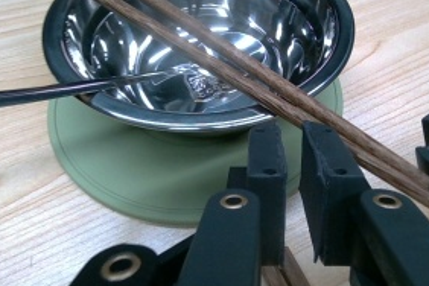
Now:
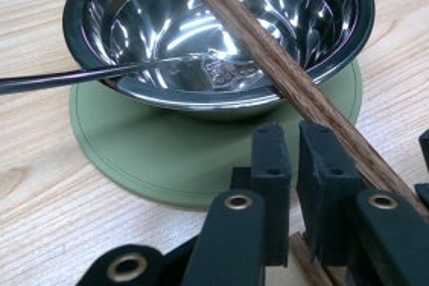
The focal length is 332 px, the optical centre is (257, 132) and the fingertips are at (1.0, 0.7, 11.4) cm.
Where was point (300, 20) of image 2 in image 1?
[283, 37]
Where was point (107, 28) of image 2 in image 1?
[87, 42]
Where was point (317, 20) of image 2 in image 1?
[300, 37]
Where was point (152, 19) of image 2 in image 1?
[134, 32]
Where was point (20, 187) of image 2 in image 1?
out of view
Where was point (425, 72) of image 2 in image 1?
[405, 95]
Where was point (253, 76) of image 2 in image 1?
[235, 92]
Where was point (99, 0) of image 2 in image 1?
[81, 13]
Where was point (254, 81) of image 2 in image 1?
[237, 96]
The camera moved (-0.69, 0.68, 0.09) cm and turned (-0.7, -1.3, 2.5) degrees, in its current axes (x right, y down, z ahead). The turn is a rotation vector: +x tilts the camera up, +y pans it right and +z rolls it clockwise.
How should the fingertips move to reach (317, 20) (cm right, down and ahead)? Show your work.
In image 1: (300, 37)
Lens distortion: small
Corrected for the turn = (300, 37) rotated by (0.7, 1.3, -2.5) degrees = (304, 30)
Parallax in x = 304 - 317 = -13 px
Pixels from centre = 304 - 257 = 47 px
Depth = (focal length × move right - pixels from centre × move ahead) / parallax = (332 × (-0.69) - 47 × 0.09) / (-13) = (-229.08 - 4.23) / (-13) = -233.31 / (-13) = 17.9 cm
Right of the camera = (x - centre x) × depth / focal length = (317 - 257) × 17.9 / 332 = 3.2 cm
Down from the camera = (y - centre y) × depth / focal length = (20 - 132) × 17.9 / 332 = -6.0 cm
Offset = (right, down, depth) - fingertips = (3.2, -6.0, 17.9) - (1.0, 0.7, 11.4) = (2.2, -6.7, 6.5) cm
Would the fingertips close on that exact spot? no
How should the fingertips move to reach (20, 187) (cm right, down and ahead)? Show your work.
In image 1: out of view, so can't triangulate
Estimated depth ≈ 15.1 cm
Right of the camera = (x - centre x) × depth / focal length = (20 - 257) × 15.1 / 332 = -10.8 cm
Down from the camera = (y - centre y) × depth / focal length = (187 - 132) × 15.1 / 332 = 2.5 cm
Offset = (right, down, depth) - fingertips = (-10.8, 2.5, 15.1) - (1.0, 0.7, 11.4) = (-11.8, 1.8, 3.7) cm
Would the fingertips close on that exact spot? no
